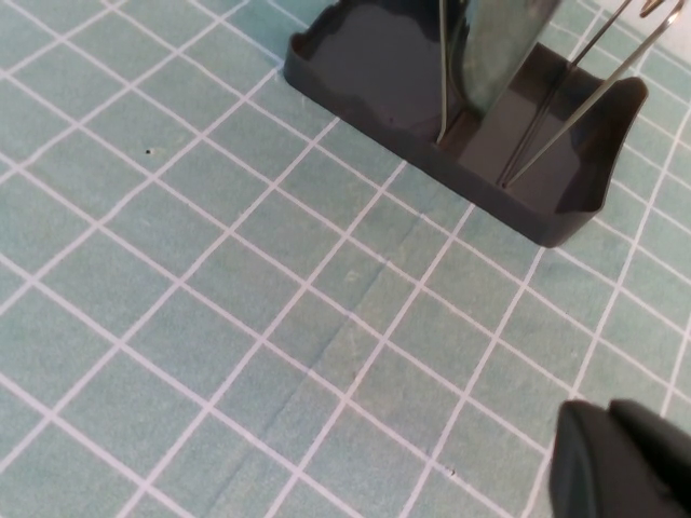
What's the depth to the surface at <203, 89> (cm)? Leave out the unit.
37.3
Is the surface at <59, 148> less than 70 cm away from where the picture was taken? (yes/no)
Yes
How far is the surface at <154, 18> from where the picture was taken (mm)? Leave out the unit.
388
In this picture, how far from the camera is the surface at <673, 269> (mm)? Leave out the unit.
412
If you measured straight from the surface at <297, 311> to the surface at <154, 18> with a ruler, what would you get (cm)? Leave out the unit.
20.1
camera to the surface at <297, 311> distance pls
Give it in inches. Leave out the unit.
12.7
